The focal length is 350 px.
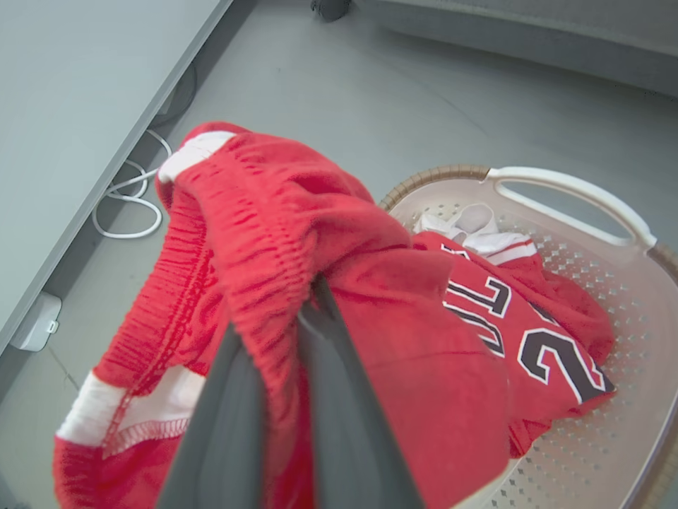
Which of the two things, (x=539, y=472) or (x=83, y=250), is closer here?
(x=539, y=472)

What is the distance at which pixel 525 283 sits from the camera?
12.10 inches

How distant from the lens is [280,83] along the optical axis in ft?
1.845

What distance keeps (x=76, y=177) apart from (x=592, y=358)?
63.5 centimetres

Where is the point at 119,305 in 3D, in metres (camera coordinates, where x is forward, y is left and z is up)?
(0.506, 0.343, -0.080)

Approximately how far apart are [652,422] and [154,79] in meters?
0.677

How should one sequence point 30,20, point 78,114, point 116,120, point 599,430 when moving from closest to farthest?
point 599,430 < point 30,20 < point 78,114 < point 116,120

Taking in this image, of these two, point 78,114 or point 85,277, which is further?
point 85,277

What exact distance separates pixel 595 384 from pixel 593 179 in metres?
0.241

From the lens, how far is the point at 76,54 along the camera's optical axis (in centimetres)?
39.3

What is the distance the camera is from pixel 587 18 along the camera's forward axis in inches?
12.78

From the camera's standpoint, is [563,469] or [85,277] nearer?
[563,469]

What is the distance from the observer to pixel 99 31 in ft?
1.327

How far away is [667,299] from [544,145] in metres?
0.245

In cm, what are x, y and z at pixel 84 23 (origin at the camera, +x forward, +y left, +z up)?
(38.6, 32.4, 29.6)

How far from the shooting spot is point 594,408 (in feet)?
0.952

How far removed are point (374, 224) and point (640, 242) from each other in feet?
0.772

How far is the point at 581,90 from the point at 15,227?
0.756 meters

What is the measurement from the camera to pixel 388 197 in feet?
0.938

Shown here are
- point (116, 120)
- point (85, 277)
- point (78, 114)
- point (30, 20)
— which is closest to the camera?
point (30, 20)

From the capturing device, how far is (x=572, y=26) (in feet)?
1.121

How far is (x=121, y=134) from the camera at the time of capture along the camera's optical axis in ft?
1.606

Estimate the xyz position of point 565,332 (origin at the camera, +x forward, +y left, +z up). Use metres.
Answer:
(0.293, -0.179, -0.062)
